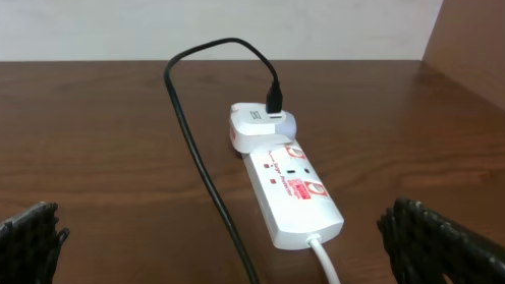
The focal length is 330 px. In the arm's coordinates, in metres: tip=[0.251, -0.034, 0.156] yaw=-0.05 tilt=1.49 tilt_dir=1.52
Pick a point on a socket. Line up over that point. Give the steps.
Socket: pixel (292, 189)
Going straight down, the gripper lands: below the image
Gap right in the image ≈ 0.075 m
Gap up in the image ≈ 0.166 m
Image right, in the arm's axes = (cos(yaw), sin(yaw)) = (cos(-0.05), sin(-0.05)) = (0.999, -0.050)
Image up, in the arm's axes = (-sin(yaw), cos(yaw)) = (0.050, 0.999)
Move = gap right × image right + gap up × image up = 0.075 × (0.999, -0.050) + 0.166 × (0.050, 0.999) = (0.083, 0.162) m
Target = tip + move = (0.251, -0.034) + (0.083, 0.162) = (0.334, 0.128) m
Length of the move = √(0.083² + 0.162²) = 0.182 m
Lined up to begin with (within 0.02 m)? 0.182 ≥ 0.02, so no
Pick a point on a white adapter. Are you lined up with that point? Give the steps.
White adapter: pixel (255, 124)
Going straight down, the gripper lands: below the image
Gap right in the image ≈ 0.044 m
Gap up in the image ≈ 0.227 m
Image right, in the arm's axes = (cos(yaw), sin(yaw)) = (cos(-0.05), sin(-0.05)) = (0.999, -0.050)
Image up, in the arm's axes = (-sin(yaw), cos(yaw)) = (0.050, 0.999)
Move = gap right × image right + gap up × image up = 0.044 × (0.999, -0.050) + 0.227 × (0.050, 0.999) = (0.055, 0.225) m
Target = tip + move = (0.251, -0.034) + (0.055, 0.225) = (0.306, 0.191) m
Length of the move = √(0.055² + 0.225²) = 0.232 m
Lined up (within 0.02 m)? 0.232 ≥ 0.02, so no
